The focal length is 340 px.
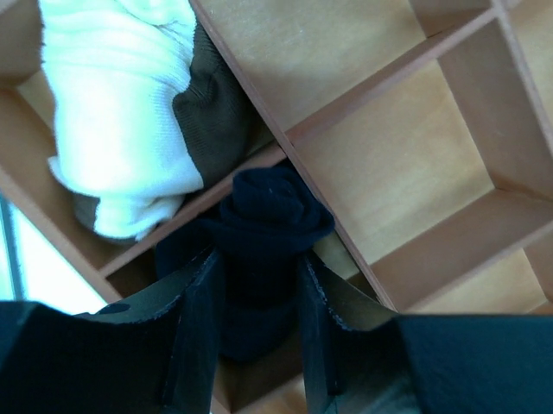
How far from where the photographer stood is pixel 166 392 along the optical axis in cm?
7.1

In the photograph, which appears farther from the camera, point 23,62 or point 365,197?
point 365,197

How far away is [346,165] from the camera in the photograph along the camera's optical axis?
6.52 inches

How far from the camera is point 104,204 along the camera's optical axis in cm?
11.6

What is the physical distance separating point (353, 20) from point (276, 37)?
0.035 m

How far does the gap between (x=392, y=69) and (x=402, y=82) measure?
1.38 inches

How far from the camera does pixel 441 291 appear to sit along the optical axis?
13.8 cm

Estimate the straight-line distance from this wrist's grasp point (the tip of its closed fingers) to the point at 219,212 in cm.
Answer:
3.5

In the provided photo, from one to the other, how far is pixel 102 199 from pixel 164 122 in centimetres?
3.4

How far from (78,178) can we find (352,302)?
9.5cm

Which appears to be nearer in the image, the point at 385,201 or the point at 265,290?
the point at 265,290

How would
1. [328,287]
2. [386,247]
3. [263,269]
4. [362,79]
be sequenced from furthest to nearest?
[386,247] → [362,79] → [263,269] → [328,287]

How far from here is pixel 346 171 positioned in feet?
0.546

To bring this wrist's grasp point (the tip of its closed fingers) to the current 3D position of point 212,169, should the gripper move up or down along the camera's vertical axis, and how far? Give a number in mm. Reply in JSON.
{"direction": "up", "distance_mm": 33}

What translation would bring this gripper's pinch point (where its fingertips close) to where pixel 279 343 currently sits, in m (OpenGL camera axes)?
(0.008, -0.046, -0.009)

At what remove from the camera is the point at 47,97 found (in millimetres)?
146

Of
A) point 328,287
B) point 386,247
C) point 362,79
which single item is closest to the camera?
point 328,287

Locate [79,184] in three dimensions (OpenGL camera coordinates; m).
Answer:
(-0.065, 0.008, -0.112)

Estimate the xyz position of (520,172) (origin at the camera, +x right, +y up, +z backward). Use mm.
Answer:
(110, 16, -150)

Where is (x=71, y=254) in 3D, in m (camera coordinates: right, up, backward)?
(-0.073, -0.016, -0.119)

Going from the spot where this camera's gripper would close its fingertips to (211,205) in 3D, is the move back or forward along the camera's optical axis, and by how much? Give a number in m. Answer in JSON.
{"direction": "back", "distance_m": 0.028}

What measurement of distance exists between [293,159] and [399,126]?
0.074 m

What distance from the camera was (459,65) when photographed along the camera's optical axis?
144 mm

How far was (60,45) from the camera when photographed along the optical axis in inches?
4.19

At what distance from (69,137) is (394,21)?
141 mm

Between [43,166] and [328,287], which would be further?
[43,166]

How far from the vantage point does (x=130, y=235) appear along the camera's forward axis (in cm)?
12.1
